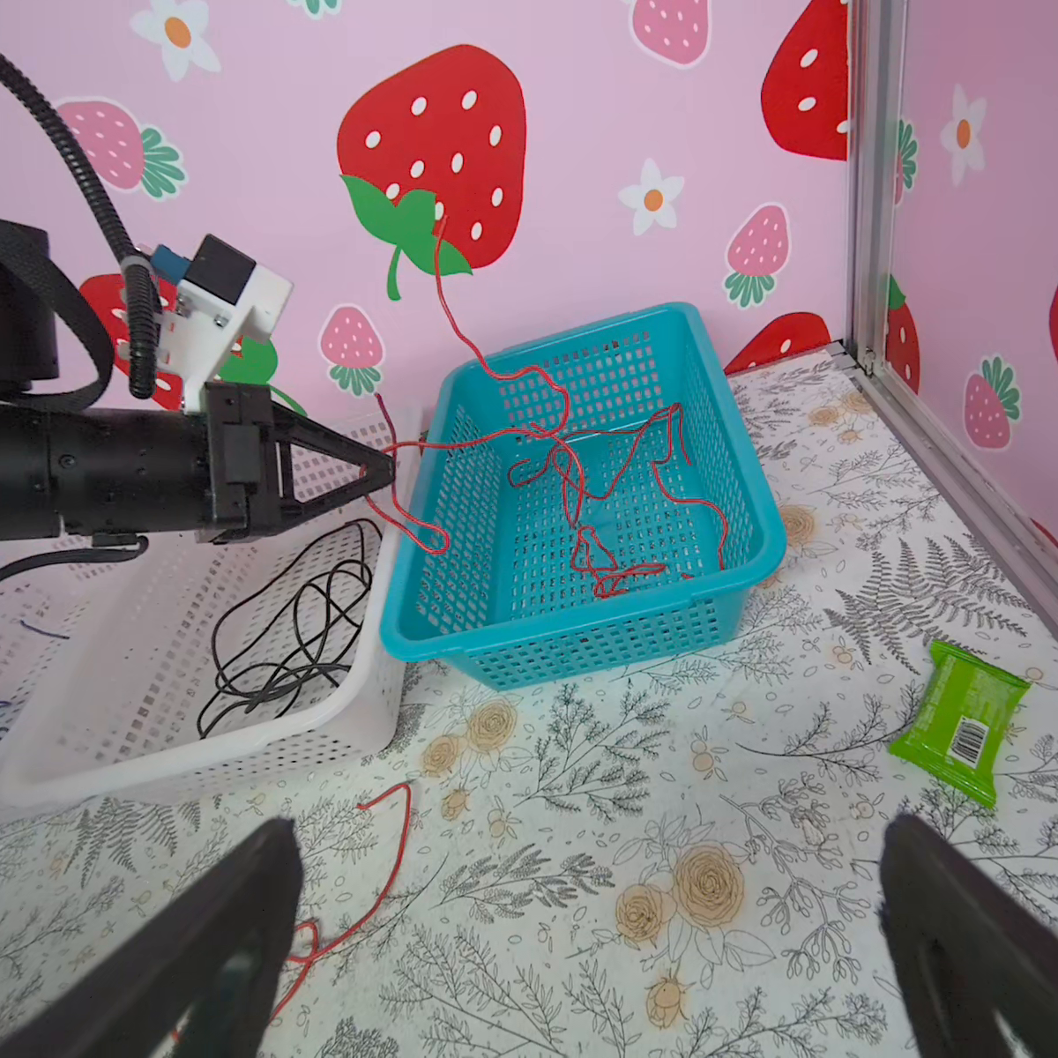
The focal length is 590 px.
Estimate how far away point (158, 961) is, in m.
0.07
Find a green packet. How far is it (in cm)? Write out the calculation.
Location: (974, 692)
Opposite edges: (940, 779), (988, 664)
Apparent span = sqrt((988 - 940)^2 + (779 - 664)^2) = 125 px
Actual span: about 7.4 cm
Depth = focal length * actual span / apparent span = 590 * 7.4 / 125 = 34.9 cm
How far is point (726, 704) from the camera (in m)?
0.40
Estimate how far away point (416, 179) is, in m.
0.56
